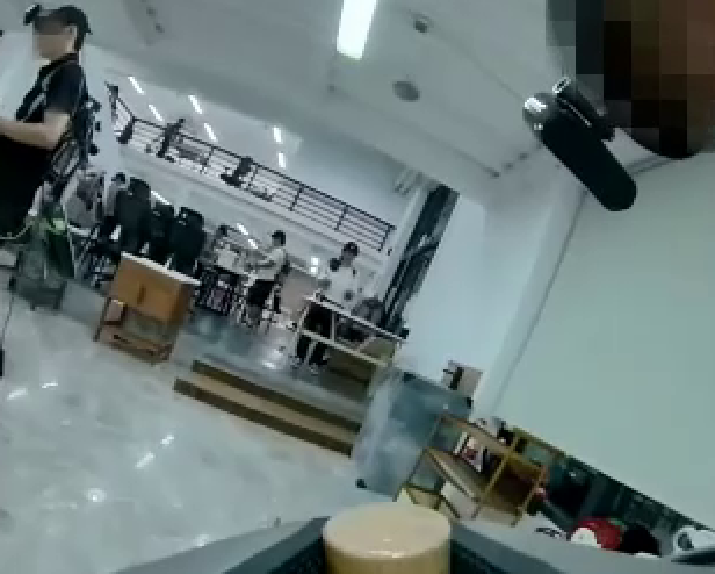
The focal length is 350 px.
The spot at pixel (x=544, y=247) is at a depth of 223 cm.
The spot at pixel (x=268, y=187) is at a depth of 494 cm.
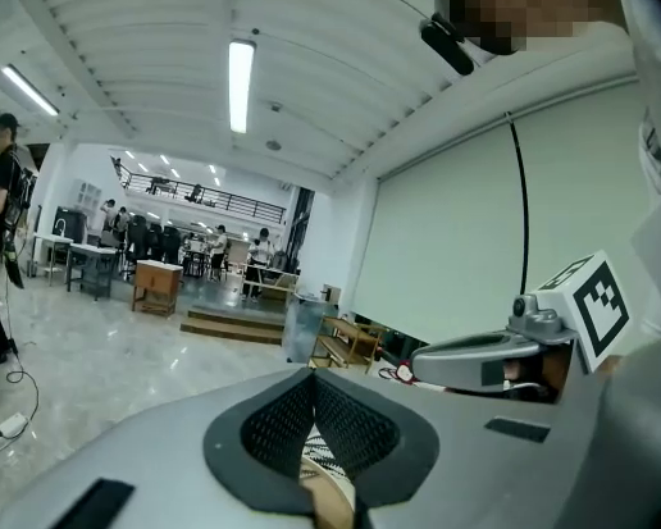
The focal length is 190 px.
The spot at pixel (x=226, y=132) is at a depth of 226 cm.
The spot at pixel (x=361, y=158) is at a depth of 251 cm.
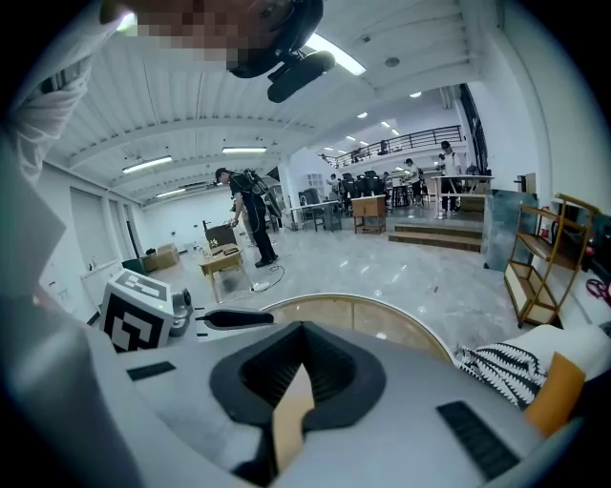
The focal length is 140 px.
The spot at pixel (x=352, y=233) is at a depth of 317 cm.
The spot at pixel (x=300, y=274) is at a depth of 168 cm.
